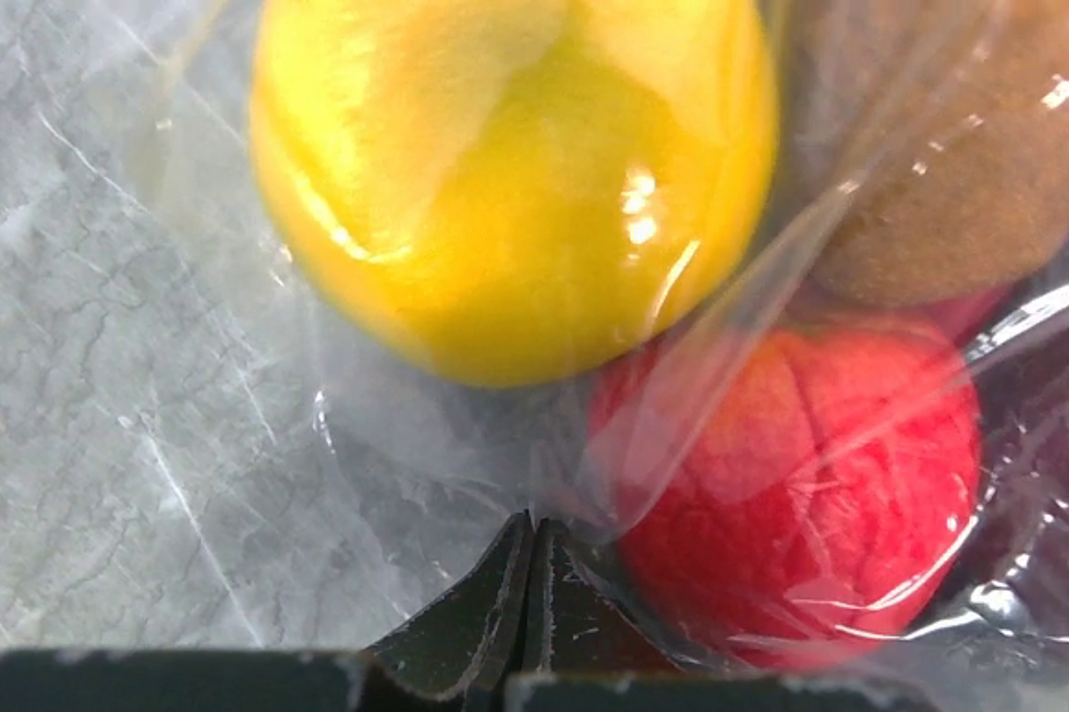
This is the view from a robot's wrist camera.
**For the red fruit at (x=798, y=539) to end up at the yellow fruit at (x=511, y=183), does it shift right or left?**
Left.

**Is the width of the red fruit at (x=798, y=539) larger than 0.02 m?**
Yes.

**in the photo, does the yellow fruit at (x=511, y=183) have to go down or up to get to the red fruit at (x=798, y=539)?**
Down.

